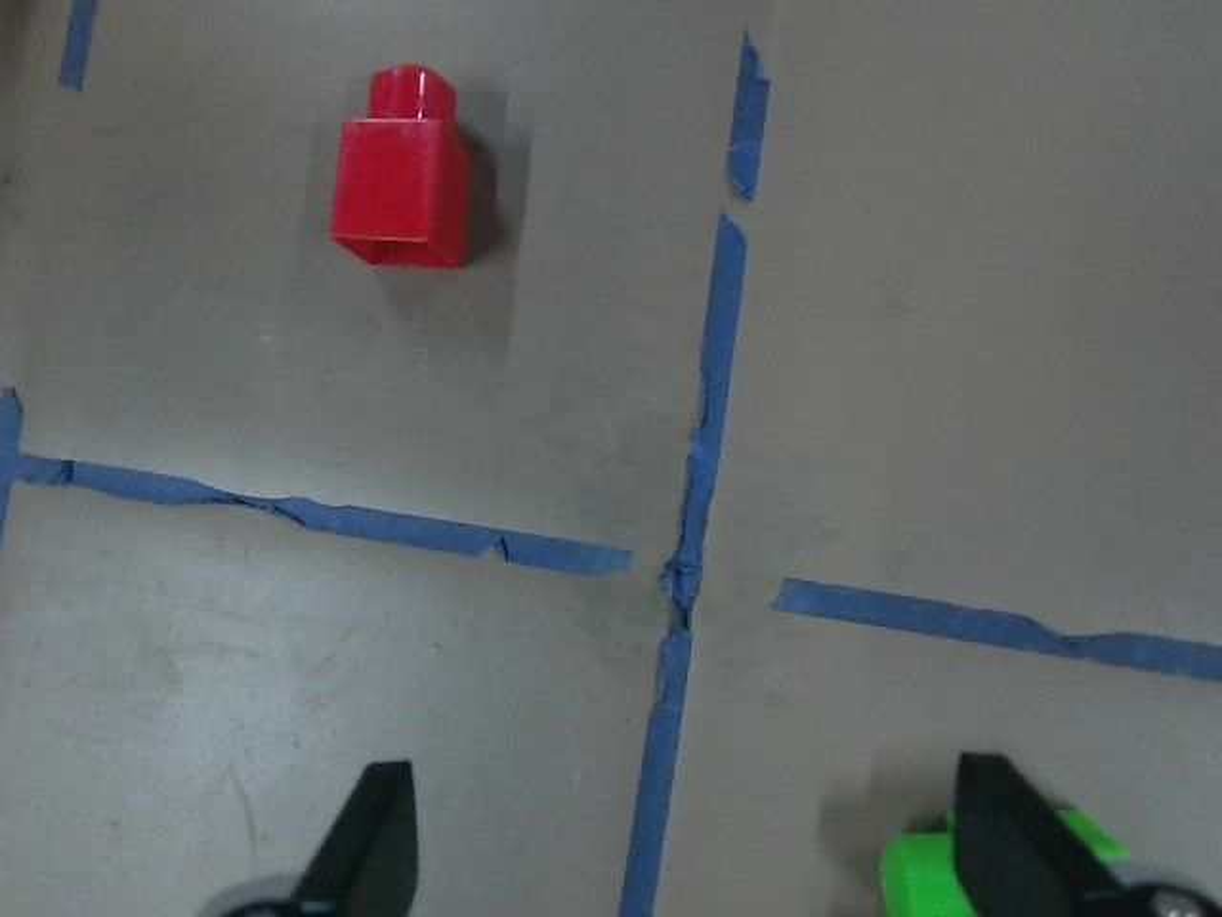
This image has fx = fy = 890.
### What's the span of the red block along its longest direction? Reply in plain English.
Around 2.4 inches long.

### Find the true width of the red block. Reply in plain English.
Roughly 1.6 inches.

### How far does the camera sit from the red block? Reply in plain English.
Roughly 10.2 inches.

